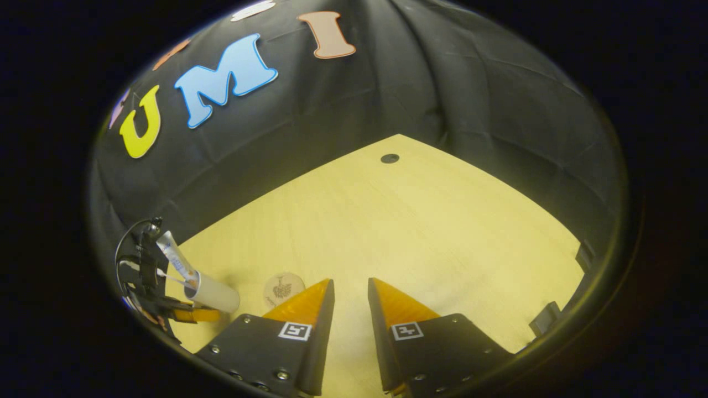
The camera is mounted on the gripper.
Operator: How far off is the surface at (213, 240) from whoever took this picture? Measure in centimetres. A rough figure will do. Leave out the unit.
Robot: 42
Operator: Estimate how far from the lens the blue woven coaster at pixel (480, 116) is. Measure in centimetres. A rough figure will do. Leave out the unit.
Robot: can't see any blue woven coaster
